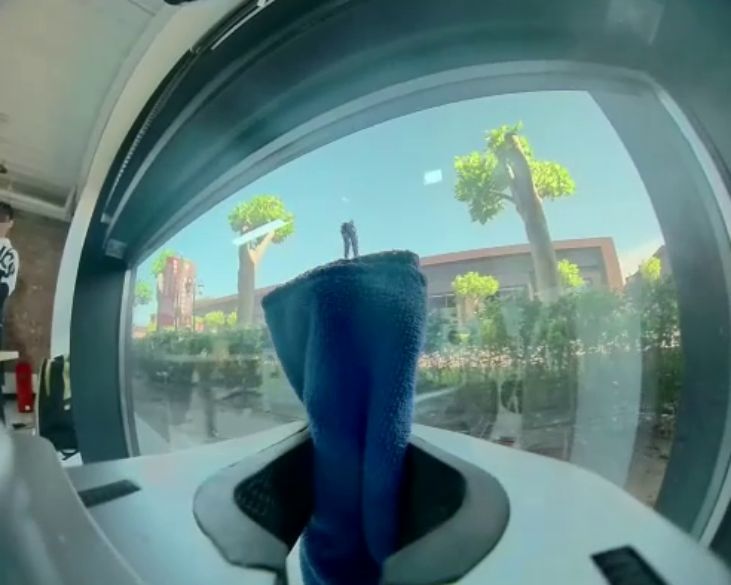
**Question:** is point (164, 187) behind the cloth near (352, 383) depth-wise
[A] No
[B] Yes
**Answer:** B

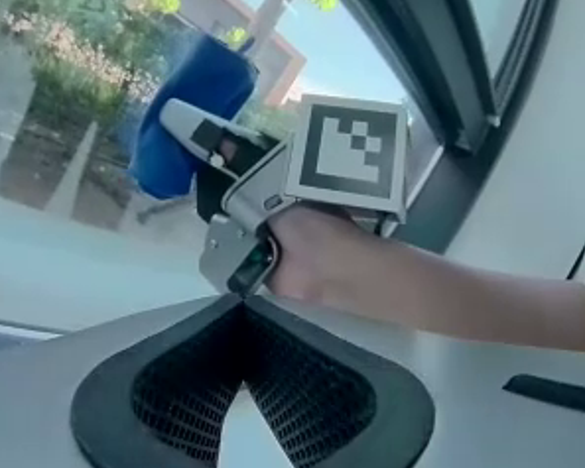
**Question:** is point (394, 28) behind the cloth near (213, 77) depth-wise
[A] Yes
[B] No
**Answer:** A

